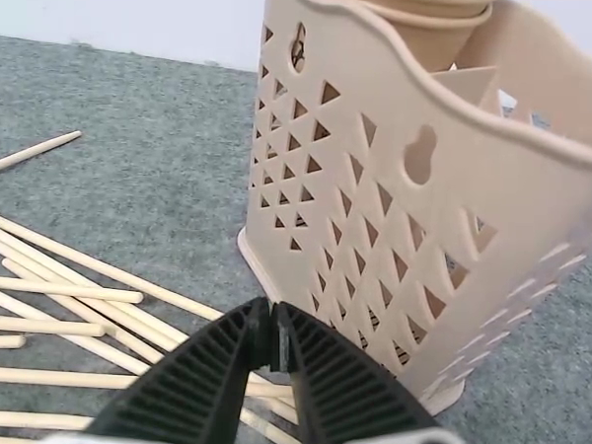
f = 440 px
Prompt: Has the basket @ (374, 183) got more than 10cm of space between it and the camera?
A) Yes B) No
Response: A)

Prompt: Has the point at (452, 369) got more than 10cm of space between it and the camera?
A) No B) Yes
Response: B)

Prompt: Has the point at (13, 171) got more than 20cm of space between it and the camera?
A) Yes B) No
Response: A)

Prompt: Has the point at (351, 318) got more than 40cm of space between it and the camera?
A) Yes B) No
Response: B)

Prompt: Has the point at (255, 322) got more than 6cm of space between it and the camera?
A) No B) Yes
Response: B)

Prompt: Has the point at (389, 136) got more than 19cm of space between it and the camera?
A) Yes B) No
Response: B)

